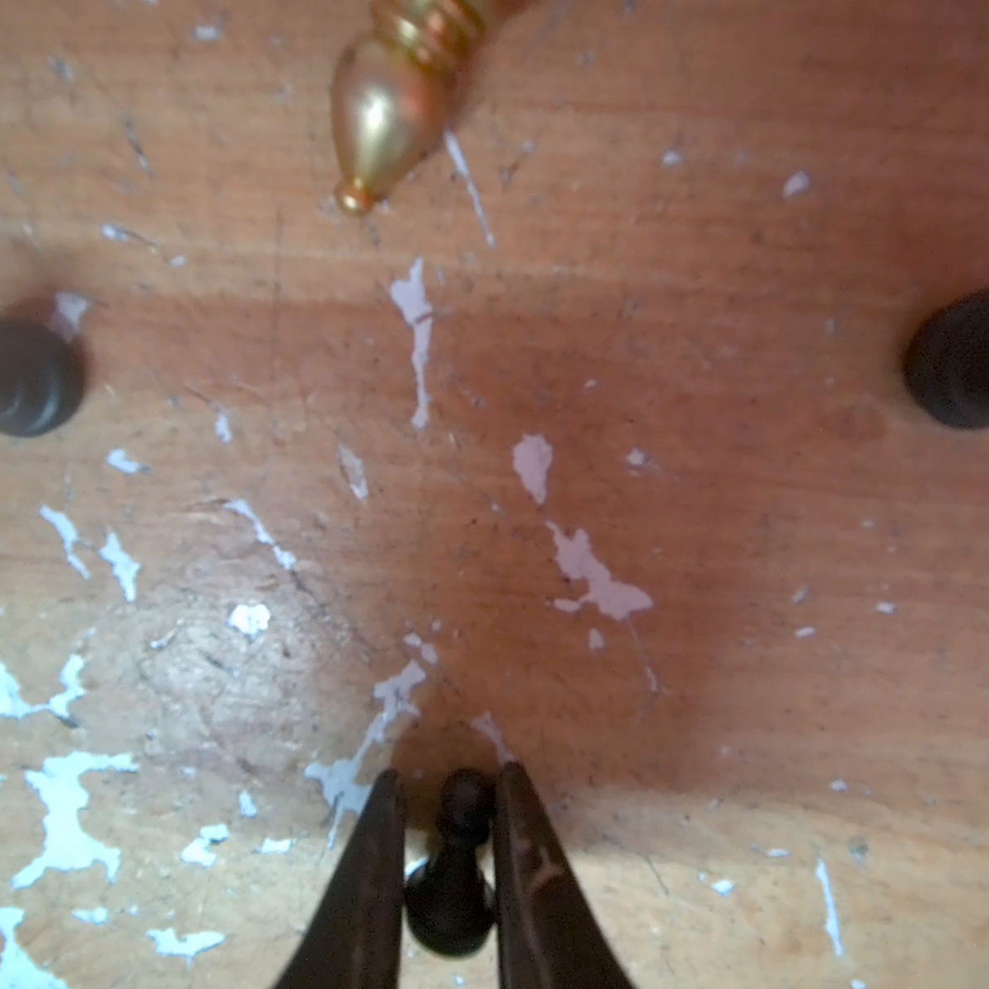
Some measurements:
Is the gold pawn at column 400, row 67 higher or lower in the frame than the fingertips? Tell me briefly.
The gold pawn at column 400, row 67 is higher in the frame.
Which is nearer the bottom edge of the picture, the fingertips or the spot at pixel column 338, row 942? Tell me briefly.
The spot at pixel column 338, row 942 is closer to the bottom edge than the fingertips.
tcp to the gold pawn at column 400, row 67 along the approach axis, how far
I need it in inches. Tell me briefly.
Around 0.5 inches to go.
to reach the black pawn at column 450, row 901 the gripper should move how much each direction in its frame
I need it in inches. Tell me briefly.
That's 0.0 inches left, 0.2 inches down and 0.5 inches back.
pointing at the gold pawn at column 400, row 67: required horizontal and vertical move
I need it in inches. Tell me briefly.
Slide 0.3 inches left and 3.9 inches up.
